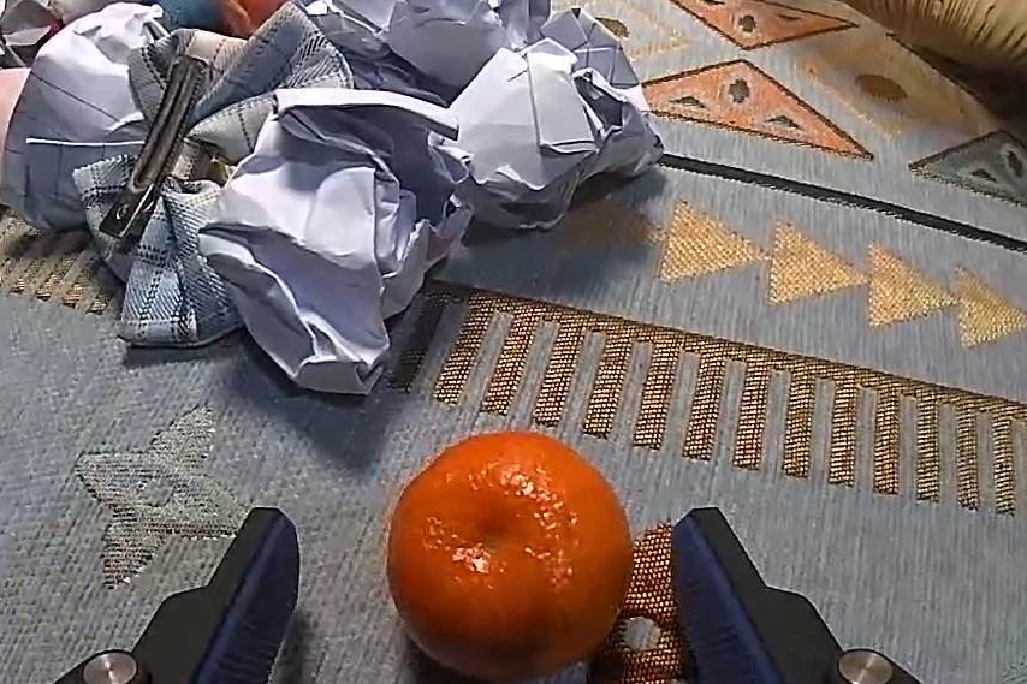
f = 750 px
<question>Suppose the robot picks up the metal clip, then the tangerine @ (506, 555). Which way does its hand move between the picks, left or right?</question>
<answer>Right</answer>
<question>After a horizontal flip of the picture, which one should I tell a viewer is the rightmost, the tangerine @ (506, 555) or the metal clip?</question>
<answer>The metal clip</answer>
